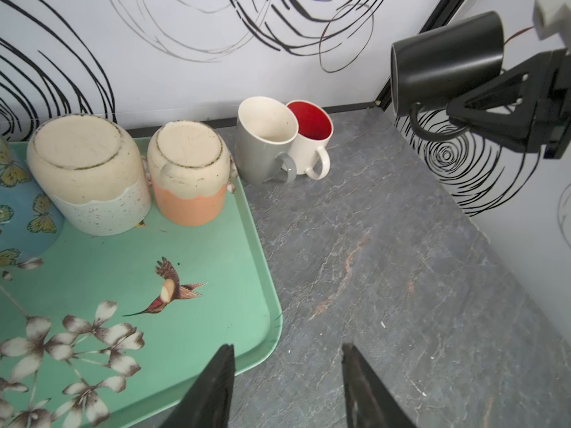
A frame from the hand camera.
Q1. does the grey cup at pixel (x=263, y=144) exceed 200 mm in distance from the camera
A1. yes

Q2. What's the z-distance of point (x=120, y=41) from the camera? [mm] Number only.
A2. 305

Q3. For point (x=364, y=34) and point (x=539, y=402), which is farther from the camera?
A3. point (x=364, y=34)

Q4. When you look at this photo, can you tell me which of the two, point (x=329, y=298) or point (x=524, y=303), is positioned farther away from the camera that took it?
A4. point (x=524, y=303)

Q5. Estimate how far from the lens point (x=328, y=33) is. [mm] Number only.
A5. 432

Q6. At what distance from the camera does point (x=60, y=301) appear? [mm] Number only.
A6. 239

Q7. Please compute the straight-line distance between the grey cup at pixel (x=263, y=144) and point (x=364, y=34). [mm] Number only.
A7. 354

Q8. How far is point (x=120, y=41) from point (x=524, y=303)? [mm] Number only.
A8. 762

